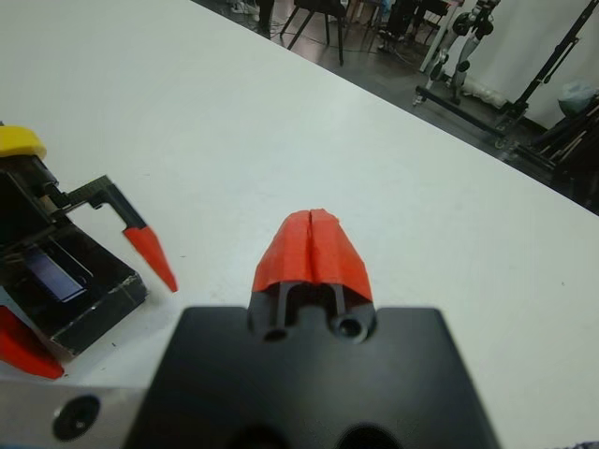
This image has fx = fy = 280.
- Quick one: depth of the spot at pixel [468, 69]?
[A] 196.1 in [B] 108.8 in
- B
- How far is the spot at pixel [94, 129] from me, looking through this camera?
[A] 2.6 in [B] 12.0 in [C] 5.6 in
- B
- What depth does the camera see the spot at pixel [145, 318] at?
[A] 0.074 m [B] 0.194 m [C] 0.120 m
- B
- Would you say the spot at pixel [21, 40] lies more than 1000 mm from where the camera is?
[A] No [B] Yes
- A
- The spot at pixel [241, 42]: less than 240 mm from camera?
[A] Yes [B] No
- B
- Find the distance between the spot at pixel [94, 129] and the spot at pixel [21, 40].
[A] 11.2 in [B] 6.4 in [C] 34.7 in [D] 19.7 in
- A
